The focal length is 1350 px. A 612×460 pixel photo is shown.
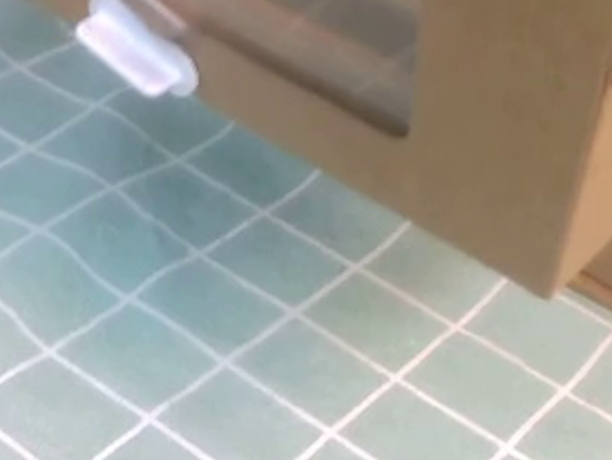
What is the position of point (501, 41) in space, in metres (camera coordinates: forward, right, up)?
(0.300, 0.043, 0.041)

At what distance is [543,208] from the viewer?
0.316 m

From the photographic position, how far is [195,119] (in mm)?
602

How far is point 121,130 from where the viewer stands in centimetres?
59.0

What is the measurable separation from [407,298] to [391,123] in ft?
0.623

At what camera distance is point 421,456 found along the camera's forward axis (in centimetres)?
45.5

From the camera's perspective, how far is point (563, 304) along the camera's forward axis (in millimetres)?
528

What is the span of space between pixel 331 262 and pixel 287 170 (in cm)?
6.1

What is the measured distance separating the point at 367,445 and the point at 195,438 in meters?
0.059

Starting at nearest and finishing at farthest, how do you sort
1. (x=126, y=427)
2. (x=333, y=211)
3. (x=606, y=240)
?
(x=606, y=240)
(x=126, y=427)
(x=333, y=211)

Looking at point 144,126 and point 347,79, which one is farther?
point 144,126

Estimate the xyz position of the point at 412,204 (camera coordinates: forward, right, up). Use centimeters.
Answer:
(34.5, 2.7, 0.7)

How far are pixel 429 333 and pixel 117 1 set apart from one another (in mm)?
195

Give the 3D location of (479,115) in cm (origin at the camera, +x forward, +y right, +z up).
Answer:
(31.5, 4.0, 2.6)

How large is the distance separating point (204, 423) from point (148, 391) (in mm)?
24

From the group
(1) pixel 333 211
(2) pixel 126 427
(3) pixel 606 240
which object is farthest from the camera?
(1) pixel 333 211

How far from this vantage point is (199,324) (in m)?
0.495

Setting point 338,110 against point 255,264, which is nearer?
point 338,110

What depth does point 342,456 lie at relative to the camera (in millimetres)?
451

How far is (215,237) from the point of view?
537 mm

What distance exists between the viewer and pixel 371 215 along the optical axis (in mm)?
560

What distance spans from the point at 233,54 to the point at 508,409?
187mm

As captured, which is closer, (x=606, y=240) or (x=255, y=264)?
(x=606, y=240)
